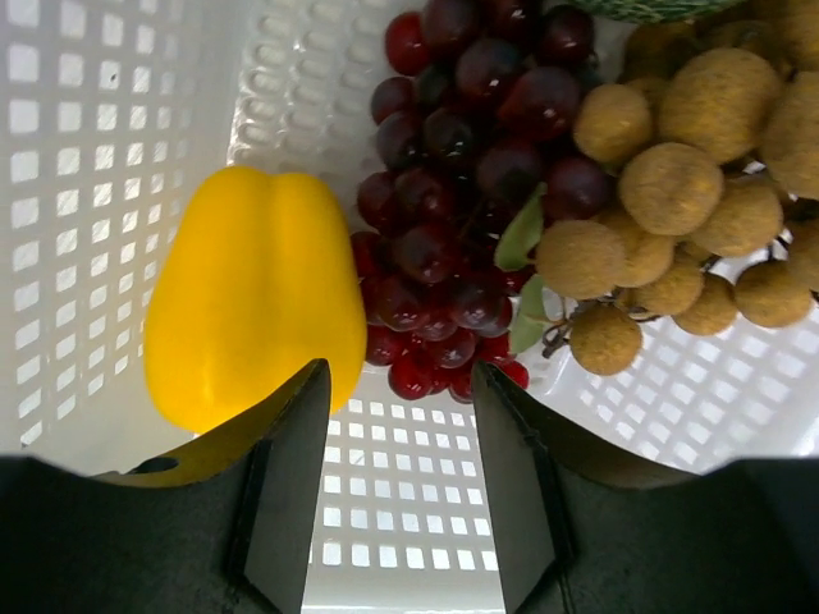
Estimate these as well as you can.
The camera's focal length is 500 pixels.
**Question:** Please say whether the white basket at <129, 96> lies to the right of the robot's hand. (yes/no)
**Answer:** no

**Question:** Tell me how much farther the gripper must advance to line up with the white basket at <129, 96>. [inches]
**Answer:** 2.0 in

